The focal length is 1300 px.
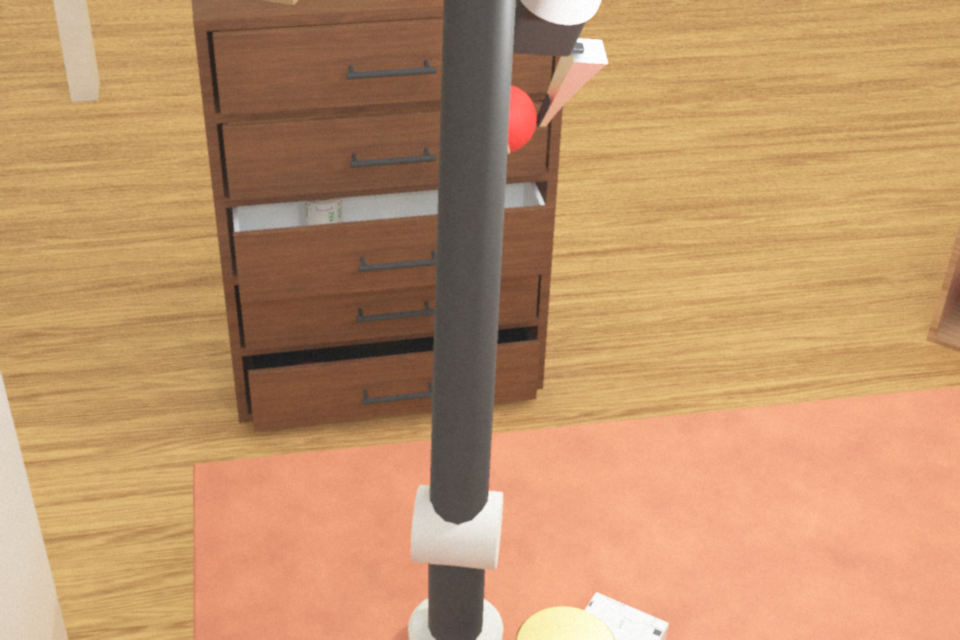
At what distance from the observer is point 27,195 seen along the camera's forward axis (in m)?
3.035

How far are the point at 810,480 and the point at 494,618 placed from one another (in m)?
0.396

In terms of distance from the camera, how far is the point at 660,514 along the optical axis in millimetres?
1292

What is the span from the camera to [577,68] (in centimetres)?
114.0

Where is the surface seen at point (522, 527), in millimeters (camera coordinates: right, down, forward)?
(42, 204, 1273)

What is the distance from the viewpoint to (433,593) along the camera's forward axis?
42.66 inches

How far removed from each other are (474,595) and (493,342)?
242 millimetres

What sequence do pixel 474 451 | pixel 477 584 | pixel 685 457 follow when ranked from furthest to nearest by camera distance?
pixel 685 457, pixel 477 584, pixel 474 451

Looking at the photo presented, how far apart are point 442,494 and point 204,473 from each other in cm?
39.5

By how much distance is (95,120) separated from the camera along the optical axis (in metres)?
3.334

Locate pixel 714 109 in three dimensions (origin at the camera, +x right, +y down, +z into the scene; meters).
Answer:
(0.627, -0.563, 3.469)

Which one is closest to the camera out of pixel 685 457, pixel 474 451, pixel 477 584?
pixel 474 451

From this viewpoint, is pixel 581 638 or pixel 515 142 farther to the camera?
pixel 515 142

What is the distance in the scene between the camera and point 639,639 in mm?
1130

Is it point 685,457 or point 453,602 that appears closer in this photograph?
point 453,602

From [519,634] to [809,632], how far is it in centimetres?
32.1

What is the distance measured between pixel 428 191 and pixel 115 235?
94.9 cm

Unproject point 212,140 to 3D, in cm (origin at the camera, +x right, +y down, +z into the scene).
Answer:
(-42.5, -28.5, 205.9)

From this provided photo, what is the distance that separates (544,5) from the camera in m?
1.040

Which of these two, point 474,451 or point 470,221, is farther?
point 474,451

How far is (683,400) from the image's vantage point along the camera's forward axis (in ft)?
8.195

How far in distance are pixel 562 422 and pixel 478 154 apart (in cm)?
159.2

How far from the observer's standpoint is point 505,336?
257.3cm
